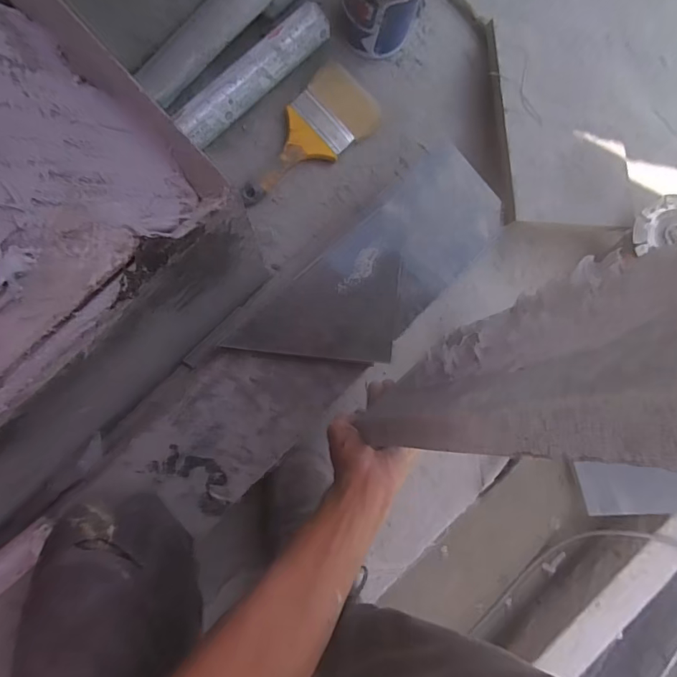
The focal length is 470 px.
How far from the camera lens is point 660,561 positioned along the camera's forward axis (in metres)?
1.387

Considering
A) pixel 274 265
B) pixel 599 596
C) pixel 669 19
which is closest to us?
pixel 274 265

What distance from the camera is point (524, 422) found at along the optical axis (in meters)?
0.264

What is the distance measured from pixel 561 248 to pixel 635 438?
23.21 inches

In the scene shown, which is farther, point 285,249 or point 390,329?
point 285,249

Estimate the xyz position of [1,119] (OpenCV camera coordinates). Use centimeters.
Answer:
(-18.3, -11.9, 25.6)

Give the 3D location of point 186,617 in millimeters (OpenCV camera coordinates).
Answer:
(-149, 274, 464)

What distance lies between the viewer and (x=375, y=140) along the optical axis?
2.214 feet

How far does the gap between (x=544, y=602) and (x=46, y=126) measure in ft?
5.850

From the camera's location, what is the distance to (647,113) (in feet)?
2.409

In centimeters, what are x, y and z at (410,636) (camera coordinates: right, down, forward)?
(6.4, 26.6, 42.2)

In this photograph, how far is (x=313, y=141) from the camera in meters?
0.664

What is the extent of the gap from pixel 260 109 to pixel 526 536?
1511mm

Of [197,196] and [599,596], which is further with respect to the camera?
[599,596]

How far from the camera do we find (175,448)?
1.871ft

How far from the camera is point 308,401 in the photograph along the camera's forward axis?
59.5 cm

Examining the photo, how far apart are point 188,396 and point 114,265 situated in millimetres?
336

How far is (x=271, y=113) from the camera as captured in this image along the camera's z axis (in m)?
0.647

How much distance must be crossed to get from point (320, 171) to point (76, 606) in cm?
57.5

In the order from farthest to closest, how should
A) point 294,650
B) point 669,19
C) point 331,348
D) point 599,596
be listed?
point 599,596
point 669,19
point 331,348
point 294,650

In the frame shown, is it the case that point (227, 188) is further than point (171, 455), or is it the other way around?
point (171, 455)

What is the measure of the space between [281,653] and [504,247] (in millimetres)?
594

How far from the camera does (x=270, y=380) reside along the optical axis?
58.9 cm
